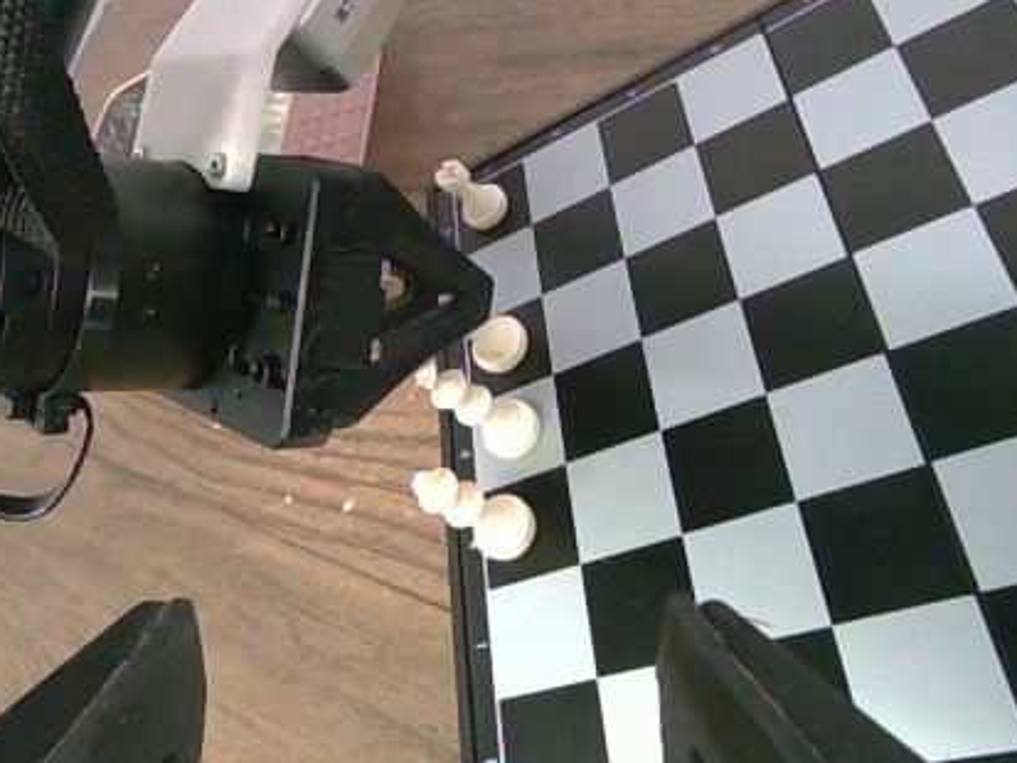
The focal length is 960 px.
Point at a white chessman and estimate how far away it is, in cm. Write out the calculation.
Location: (481, 200)
Edge pixels: (443, 164), (498, 220)
Span in the image = √((498 - 443)² + (220 - 164)²) = 78 px
Physical span ≈ 3.0 cm
Depth = focal length · physical span / span in the image = 960 · 3.0 / 78 = 36.9 cm
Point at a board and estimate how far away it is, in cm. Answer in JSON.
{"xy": [853, 279], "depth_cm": 26.0}
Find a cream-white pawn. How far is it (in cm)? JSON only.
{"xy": [498, 345], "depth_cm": 32.1}
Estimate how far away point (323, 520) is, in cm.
36.9
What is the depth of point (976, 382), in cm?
22.9
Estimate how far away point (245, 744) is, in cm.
34.4
